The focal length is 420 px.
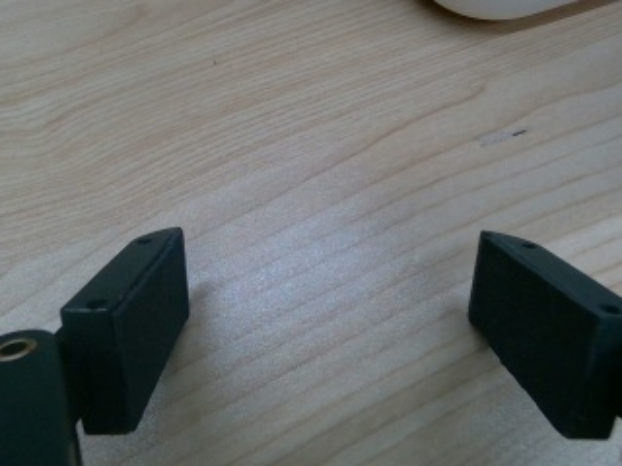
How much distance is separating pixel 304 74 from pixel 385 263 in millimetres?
74

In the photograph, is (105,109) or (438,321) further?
(105,109)

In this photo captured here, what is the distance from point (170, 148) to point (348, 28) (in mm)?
83

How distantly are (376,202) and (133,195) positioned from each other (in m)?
0.07

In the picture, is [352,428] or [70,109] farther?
[70,109]

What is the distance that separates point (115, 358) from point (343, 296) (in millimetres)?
61

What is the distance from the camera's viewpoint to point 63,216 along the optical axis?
114mm

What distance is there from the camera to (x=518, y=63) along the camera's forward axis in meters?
0.15

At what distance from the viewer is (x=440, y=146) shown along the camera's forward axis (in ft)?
0.44

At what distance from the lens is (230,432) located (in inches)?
3.60

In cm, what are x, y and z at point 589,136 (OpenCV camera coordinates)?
(8.8, -3.1, 13.8)

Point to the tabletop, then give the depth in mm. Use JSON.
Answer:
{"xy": [267, 146], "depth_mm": 130}

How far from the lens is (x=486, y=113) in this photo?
0.14 m

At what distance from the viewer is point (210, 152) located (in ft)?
0.42

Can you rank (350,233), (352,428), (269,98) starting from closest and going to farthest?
(352,428)
(350,233)
(269,98)

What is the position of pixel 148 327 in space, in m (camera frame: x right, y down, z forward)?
(-0.028, 0.016, 0.070)

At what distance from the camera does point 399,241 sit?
0.12 metres

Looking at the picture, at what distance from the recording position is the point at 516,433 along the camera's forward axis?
95 mm
